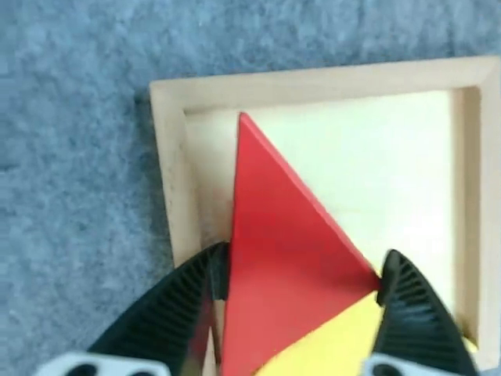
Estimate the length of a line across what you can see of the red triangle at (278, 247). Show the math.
Actual span ≈ 4.0 cm
Opposite edges: (230, 244), (360, 253)
Apparent span = √((360 − 230)² + (253 − 244)²) = 130 px
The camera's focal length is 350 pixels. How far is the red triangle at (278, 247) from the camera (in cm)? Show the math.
Depth = focal length × actual span ÷ apparent span = 350 × 4.0 ÷ 130 = 10.8 cm
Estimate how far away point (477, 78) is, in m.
0.123
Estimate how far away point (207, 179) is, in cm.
11.9
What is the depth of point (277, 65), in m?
0.121
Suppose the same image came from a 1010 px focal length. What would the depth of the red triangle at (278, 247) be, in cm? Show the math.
Depth = focal length × actual span ÷ apparent span = 1010 × 4.0 ÷ 130 = 31.1 cm
